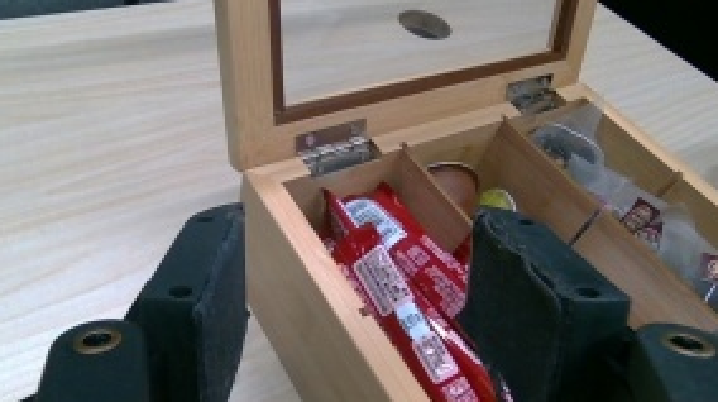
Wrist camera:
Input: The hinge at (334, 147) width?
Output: 1.9 cm.
